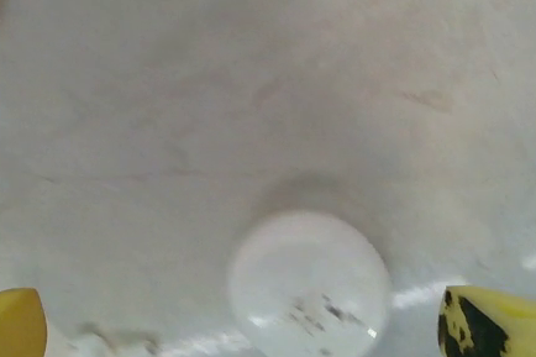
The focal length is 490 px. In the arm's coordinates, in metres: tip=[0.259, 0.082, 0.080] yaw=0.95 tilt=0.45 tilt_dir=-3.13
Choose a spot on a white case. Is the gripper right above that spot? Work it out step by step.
White case: pixel (309, 289)
Where the gripper would land: (289, 229)
Gap right in the image ~ 0.006 m
Gap up in the image ~ -0.017 m
Image right, in the arm's axes = (cos(yaw), sin(yaw)) = (cos(0.95), sin(0.95)) = (0.582, 0.813)
Image up, in the arm's axes = (-sin(yaw), cos(yaw)) = (-0.813, 0.582)
Move = gap right * image right + gap up * image up = 0.006 * (0.582, 0.813) + (-0.017) * (-0.813, 0.582) = (0.017, -0.005) m
New position = tip + move = (0.259, 0.082) + (0.017, -0.005) = (0.276, 0.077) m
Distance to move = sqrt(0.017**2 + (-0.005)**2) = 0.018 m
Lined up (within 0.02 m)? 0.018 < 0.02, so yes
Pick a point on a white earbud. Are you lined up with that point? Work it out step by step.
White earbud: pixel (109, 353)
Where the gripper would land: (289, 229)
Gap right in the image ~ -0.075 m
Gap up in the image ~ -0.061 m
Image right, in the arm's axes = (cos(yaw), sin(yaw)) = (cos(0.95), sin(0.95)) = (0.582, 0.813)
Image up, in the arm's axes = (-sin(yaw), cos(yaw)) = (-0.813, 0.582)
Move = gap right * image right + gap up * image up = -0.075 * (0.582, 0.813) + (-0.061) * (-0.813, 0.582) = (0.006, -0.096) m
New position = tip + move = (0.259, 0.082) + (0.006, -0.096) = (0.265, -0.014) m
Distance to move = sqrt(0.006**2 + (-0.096)**2) = 0.096 m
Lined up (within 0.02 m)? 0.096 >= 0.02, so no
